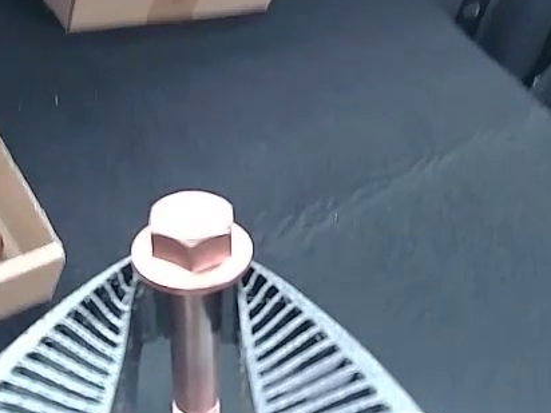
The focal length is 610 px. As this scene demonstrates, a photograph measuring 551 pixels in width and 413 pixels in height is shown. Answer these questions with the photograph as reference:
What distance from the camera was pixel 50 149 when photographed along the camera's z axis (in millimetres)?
302

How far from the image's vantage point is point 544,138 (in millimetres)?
555

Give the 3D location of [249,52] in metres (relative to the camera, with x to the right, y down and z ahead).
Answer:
(-0.019, -0.111, 0.434)

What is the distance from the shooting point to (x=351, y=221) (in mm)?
380

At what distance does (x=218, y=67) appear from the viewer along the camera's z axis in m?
0.406

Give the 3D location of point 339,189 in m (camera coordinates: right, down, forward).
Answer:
(0.041, -0.011, 0.392)

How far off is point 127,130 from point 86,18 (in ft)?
0.279

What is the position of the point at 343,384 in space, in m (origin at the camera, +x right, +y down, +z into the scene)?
(0.009, 0.025, 0.088)

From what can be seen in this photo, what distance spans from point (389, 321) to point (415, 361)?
24 mm

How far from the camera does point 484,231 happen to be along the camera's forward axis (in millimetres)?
436

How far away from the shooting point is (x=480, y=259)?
16.38 inches

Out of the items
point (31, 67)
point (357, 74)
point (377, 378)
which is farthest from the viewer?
point (357, 74)

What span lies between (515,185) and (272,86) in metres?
0.213

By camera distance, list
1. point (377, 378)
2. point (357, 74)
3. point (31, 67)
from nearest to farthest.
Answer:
1. point (377, 378)
2. point (31, 67)
3. point (357, 74)

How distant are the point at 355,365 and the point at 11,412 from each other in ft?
0.158

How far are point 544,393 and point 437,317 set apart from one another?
2.95 inches

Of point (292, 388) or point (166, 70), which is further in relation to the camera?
point (166, 70)

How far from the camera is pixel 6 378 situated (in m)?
0.088

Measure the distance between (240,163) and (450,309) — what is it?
152mm

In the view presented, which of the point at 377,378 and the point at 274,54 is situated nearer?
the point at 377,378

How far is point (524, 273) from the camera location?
0.430m

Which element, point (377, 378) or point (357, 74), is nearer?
point (377, 378)

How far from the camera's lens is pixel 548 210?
1.609ft
